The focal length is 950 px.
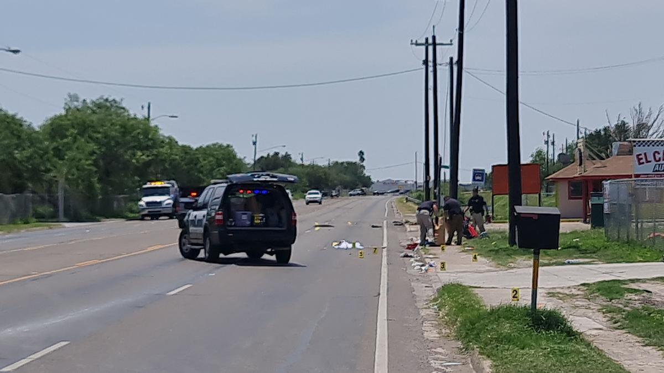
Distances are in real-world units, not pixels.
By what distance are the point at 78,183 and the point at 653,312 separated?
5175cm

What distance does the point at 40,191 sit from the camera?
196ft

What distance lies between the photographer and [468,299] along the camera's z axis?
1479 centimetres

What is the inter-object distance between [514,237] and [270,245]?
6.84 metres

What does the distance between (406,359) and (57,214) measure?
171 feet

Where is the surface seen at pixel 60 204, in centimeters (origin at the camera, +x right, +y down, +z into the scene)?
(-1687, 110, 5894)

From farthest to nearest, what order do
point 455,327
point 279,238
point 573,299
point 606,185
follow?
1. point 606,185
2. point 279,238
3. point 573,299
4. point 455,327

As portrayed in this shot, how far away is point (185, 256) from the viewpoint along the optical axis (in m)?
25.0

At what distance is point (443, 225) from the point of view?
30359mm

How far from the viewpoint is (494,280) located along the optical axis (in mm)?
18828

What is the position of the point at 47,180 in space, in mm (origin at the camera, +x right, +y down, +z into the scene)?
(-17617, -377, 58688)

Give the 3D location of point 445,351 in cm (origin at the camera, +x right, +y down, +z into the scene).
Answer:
(135, 198, 1134)

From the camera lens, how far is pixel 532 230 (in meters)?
10.9

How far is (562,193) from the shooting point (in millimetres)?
50438

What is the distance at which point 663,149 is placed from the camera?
30.0 meters

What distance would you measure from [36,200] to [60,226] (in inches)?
282

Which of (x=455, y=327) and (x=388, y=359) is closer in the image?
(x=388, y=359)

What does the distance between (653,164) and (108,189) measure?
45.0 meters

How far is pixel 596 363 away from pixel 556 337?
1362 millimetres

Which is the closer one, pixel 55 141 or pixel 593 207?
pixel 593 207

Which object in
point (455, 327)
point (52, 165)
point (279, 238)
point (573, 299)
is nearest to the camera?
point (455, 327)

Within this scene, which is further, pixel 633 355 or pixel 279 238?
pixel 279 238

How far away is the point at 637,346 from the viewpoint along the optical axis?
10727 millimetres
